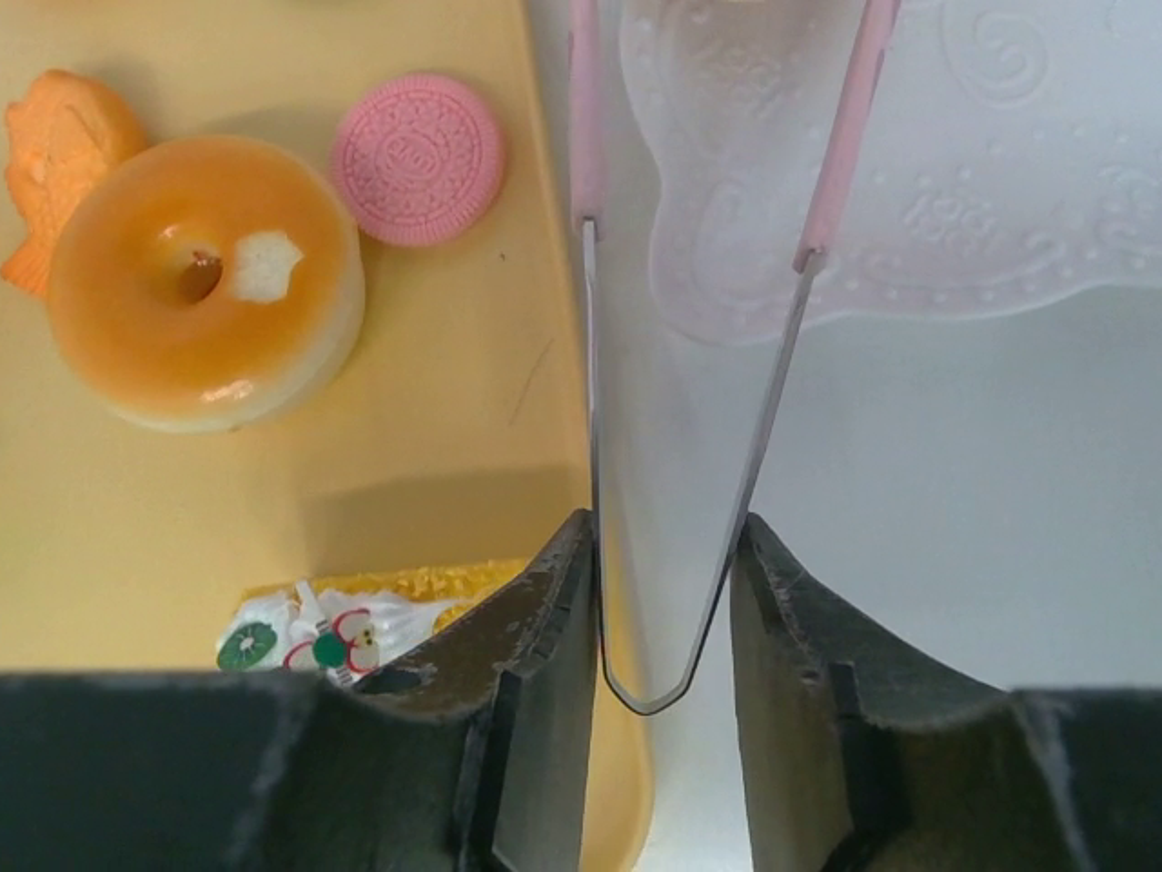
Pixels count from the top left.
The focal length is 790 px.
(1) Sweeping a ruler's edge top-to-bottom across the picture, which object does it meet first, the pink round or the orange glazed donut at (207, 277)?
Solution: the pink round
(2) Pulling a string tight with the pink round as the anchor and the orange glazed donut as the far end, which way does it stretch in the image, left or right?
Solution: left
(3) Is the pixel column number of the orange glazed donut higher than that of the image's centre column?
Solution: no
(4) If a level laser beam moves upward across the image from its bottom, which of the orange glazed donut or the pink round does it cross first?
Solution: the orange glazed donut
